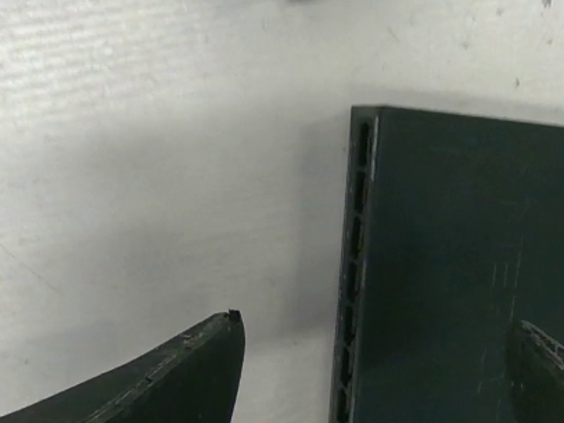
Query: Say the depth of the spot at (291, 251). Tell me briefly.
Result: Looking through the camera, the spot at (291, 251) is about 0.199m away.
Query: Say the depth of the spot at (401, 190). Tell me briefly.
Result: Looking through the camera, the spot at (401, 190) is about 0.178m away.
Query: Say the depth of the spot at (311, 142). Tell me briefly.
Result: Looking through the camera, the spot at (311, 142) is about 0.195m away.
